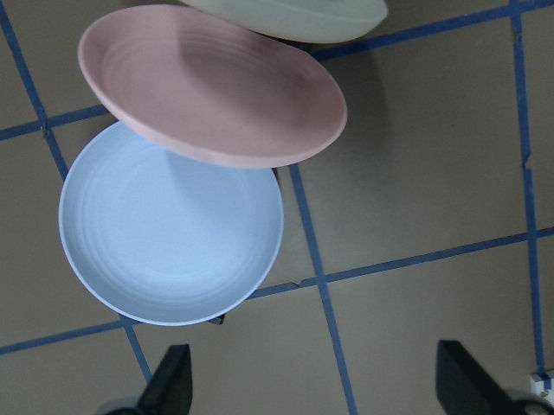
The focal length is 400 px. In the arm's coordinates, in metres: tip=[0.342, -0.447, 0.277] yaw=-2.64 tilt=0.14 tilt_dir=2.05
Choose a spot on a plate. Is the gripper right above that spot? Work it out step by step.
Plate: pixel (171, 235)
Going straight down, the gripper lands at: (292, 195)
Offset right in the picture ≈ -0.126 m
Offset up in the picture ≈ -0.032 m
Picture right, in the arm's axes = (cos(yaw), sin(yaw)) = (cos(-2.64), sin(-2.64)) = (-0.877, -0.481)
Picture up, in the arm's axes = (-sin(yaw), cos(yaw)) = (0.481, -0.877)
Move = offset right * picture right + offset up * picture up = -0.126 * (-0.877, -0.481) + (-0.032) * (0.481, -0.877) = (0.095, 0.089) m
New position = tip + move = (0.342, -0.447) + (0.095, 0.089) = (0.437, -0.358) m
Distance to move = sqrt(0.095^2 + 0.089^2) = 0.130 m
Lined up (within 0.02 m)? 0.130 >= 0.02, so no
